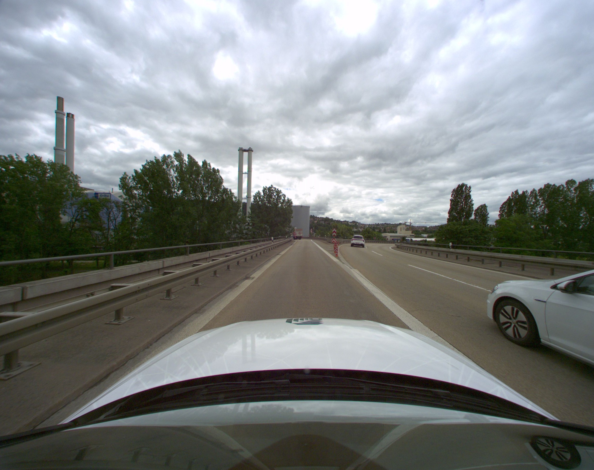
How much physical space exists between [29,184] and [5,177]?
4.42 m

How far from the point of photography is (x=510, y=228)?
2047 inches

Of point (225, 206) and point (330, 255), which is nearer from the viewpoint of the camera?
point (330, 255)

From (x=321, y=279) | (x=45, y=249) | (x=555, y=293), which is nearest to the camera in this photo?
(x=555, y=293)

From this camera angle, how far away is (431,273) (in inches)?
363

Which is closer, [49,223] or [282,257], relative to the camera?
[282,257]

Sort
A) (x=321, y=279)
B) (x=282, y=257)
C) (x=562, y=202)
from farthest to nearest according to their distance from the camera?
1. (x=562, y=202)
2. (x=282, y=257)
3. (x=321, y=279)

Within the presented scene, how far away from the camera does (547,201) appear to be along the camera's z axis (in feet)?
194

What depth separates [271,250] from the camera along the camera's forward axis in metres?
20.4

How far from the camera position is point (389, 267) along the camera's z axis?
10.8 meters

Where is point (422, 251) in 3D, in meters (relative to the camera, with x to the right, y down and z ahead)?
(13.41, 1.98, 24.53)

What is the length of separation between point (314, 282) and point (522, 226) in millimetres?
70453

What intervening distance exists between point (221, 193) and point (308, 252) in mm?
34084

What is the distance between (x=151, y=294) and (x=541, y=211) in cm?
8955

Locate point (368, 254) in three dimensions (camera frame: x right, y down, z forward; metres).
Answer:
(5.58, 1.69, 18.39)

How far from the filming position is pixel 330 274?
27.6 feet

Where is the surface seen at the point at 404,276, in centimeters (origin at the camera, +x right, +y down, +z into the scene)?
(388, 157, 834)

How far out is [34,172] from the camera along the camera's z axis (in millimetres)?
39058

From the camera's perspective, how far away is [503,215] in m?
65.2

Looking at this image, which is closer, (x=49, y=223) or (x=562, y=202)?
(x=49, y=223)

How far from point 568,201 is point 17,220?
12614 cm

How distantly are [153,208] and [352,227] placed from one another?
47.6m

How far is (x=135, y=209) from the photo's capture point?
142ft
